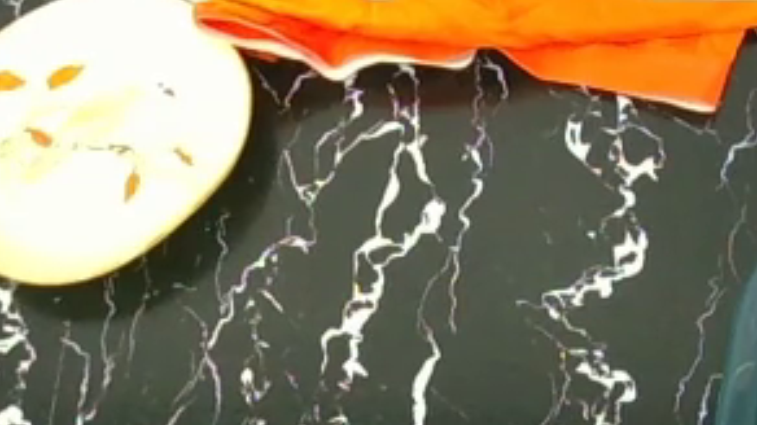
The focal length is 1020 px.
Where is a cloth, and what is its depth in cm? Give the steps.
Location: (631, 16)
Opposite edges: (194, 10), (754, 26)
Size in pixels = sqrt((754 - 194)^2 + (26 - 10)^2) = 560 px
True size: about 31.2 cm
Depth = focal length * true size / size in pixels = 1020 * 31.2 / 560 = 56.8 cm
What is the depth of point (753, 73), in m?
0.545
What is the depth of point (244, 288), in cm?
55.3
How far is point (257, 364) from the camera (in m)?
0.533
